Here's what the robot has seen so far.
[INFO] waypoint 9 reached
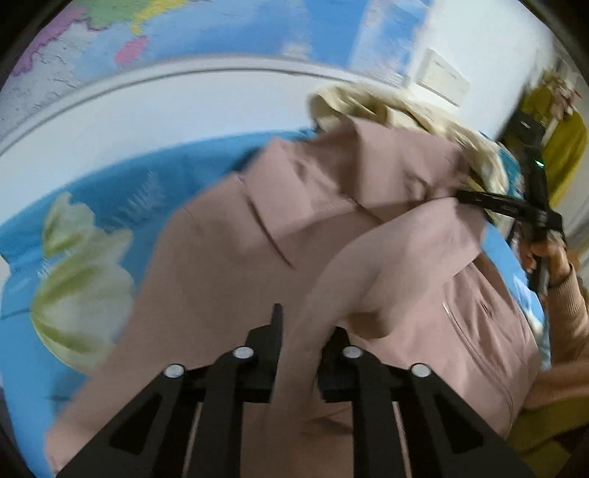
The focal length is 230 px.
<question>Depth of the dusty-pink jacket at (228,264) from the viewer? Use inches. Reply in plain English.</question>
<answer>I'd estimate 6.6 in.</answer>
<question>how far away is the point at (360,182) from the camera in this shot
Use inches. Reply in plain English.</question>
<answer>About 9.3 in from the camera.</answer>
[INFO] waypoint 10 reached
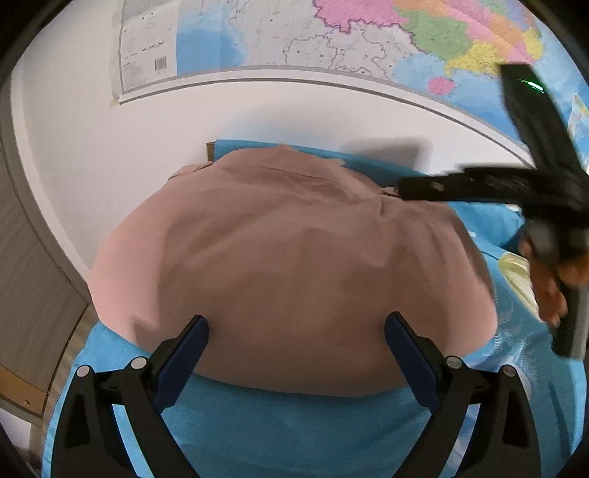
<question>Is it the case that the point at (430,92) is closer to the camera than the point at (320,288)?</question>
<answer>No</answer>
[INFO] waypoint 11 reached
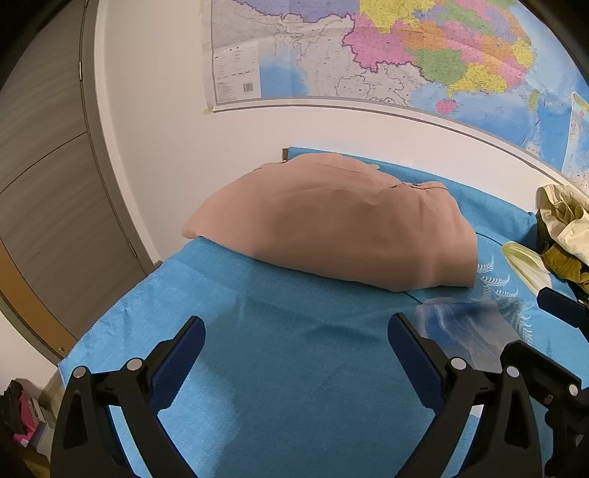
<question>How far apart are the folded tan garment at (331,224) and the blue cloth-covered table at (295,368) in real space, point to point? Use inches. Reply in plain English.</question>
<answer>About 5.3 in.</answer>
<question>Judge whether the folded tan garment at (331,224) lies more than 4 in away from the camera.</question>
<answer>Yes</answer>
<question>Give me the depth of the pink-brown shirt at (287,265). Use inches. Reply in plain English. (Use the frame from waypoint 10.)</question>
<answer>About 5.1 in from the camera.</answer>
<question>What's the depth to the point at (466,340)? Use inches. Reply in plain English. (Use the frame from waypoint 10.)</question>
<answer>Maybe 4.3 in.</answer>
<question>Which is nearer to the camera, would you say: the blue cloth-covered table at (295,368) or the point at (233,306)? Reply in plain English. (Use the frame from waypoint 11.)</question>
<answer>The blue cloth-covered table at (295,368), it seems.</answer>
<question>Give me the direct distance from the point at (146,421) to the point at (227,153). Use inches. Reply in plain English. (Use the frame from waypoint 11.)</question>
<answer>Straight line: 22.3 in.</answer>
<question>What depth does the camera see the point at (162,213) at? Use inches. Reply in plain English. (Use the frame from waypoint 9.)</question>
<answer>Close to 8.7 in.</answer>
